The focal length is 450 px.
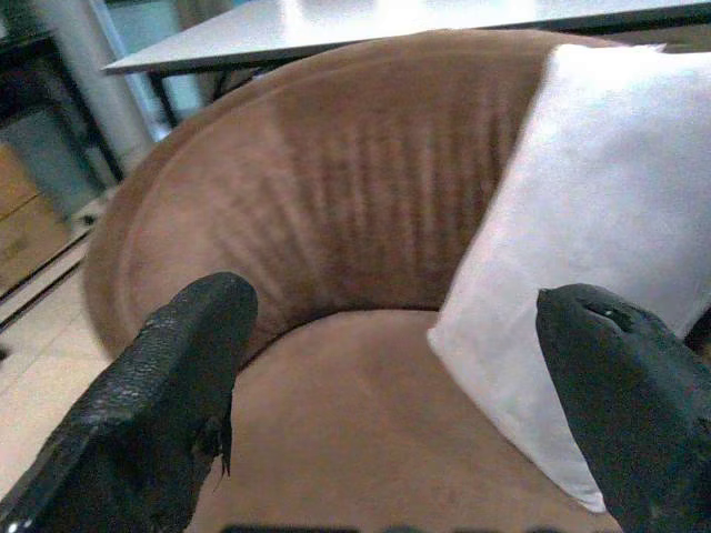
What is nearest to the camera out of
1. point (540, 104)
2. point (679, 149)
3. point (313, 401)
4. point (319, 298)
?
point (679, 149)

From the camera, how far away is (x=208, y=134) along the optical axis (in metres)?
0.621

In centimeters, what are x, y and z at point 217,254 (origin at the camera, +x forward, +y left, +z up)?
(60.9, 19.5, 1.4)

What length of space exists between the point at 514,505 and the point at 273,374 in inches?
13.75

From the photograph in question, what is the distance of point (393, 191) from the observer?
634 millimetres

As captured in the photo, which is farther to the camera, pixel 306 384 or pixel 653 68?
pixel 306 384

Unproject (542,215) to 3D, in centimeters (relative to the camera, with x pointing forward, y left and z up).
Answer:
(42.1, -16.7, 4.5)

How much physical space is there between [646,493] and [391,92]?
2.013 feet

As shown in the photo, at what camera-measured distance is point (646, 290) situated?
370mm

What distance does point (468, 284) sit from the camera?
20.12 inches

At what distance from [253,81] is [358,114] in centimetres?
17.8

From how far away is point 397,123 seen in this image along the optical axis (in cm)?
61.7

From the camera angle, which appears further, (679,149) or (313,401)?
(313,401)

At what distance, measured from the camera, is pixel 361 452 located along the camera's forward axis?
518 millimetres

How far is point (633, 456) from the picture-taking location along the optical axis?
6.7 centimetres

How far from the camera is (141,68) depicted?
2.795 ft

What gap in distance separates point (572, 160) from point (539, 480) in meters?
0.321

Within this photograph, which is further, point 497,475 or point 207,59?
point 207,59

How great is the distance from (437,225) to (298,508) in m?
0.390

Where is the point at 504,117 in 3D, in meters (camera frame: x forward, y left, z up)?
(0.579, -0.181, 0.189)

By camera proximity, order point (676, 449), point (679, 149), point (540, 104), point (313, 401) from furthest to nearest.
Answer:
point (313, 401) → point (540, 104) → point (679, 149) → point (676, 449)

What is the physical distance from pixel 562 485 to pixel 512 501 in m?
0.051

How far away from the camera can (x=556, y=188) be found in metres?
0.412
